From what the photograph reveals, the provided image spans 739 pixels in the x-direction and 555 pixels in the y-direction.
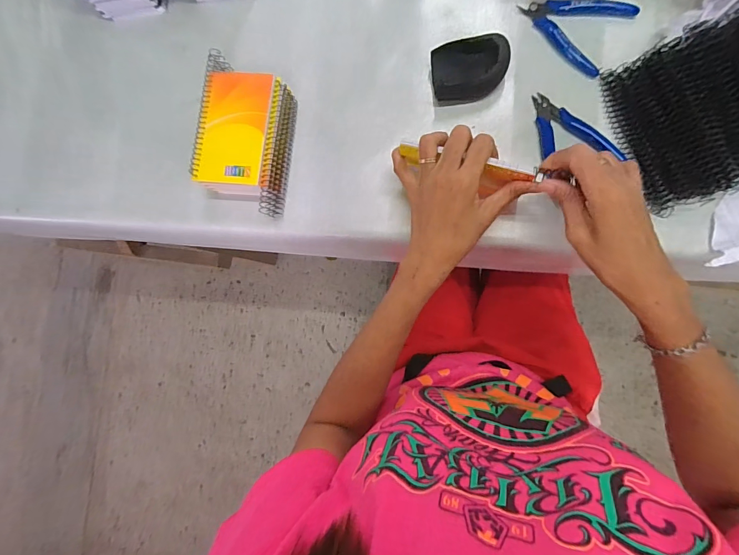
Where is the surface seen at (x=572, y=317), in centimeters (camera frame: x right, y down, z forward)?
(31.3, 6.1, 56.3)

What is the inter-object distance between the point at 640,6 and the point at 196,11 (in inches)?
21.10

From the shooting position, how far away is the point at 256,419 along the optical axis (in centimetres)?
119.6

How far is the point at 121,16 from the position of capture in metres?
0.493

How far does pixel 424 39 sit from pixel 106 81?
430 millimetres

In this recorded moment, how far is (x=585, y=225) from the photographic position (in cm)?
31.2

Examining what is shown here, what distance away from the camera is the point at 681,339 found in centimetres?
29.2

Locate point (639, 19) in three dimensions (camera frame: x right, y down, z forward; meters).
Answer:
(0.299, -0.285, 0.405)

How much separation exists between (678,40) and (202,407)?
1378mm

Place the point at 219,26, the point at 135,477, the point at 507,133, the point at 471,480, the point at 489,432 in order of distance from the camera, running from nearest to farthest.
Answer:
the point at 471,480, the point at 489,432, the point at 507,133, the point at 219,26, the point at 135,477

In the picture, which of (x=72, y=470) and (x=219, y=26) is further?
(x=72, y=470)

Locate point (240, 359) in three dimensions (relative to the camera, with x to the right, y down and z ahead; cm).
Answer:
(-43.3, 27.7, 122.7)

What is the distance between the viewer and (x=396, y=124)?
17.45 inches

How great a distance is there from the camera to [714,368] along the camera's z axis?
0.954 ft

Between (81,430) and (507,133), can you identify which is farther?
(81,430)

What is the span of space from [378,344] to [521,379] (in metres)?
0.174

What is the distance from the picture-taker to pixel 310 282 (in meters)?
1.232

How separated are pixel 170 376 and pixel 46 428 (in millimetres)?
469

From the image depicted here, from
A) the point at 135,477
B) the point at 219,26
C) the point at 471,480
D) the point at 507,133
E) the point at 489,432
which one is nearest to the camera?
the point at 471,480

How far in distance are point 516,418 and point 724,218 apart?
0.309 metres

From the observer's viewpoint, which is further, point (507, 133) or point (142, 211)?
point (142, 211)

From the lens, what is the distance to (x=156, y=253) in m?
1.067

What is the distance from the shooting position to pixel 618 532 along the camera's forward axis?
212 millimetres
